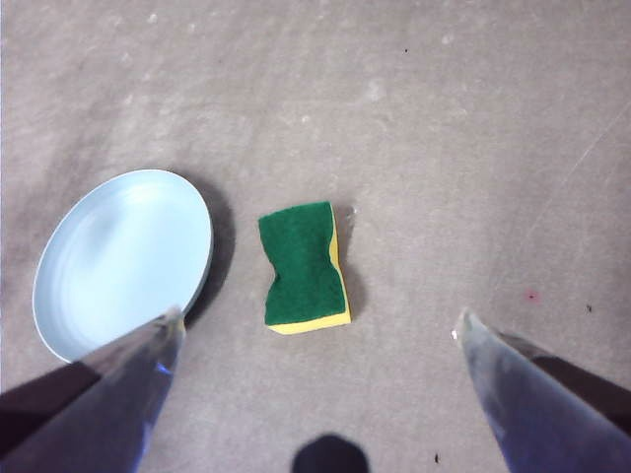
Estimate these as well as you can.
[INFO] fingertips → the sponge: 0.211 meters.
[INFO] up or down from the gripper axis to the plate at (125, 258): Down.
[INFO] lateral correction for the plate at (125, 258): 0.200 meters left.
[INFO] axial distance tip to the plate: 0.300 meters.
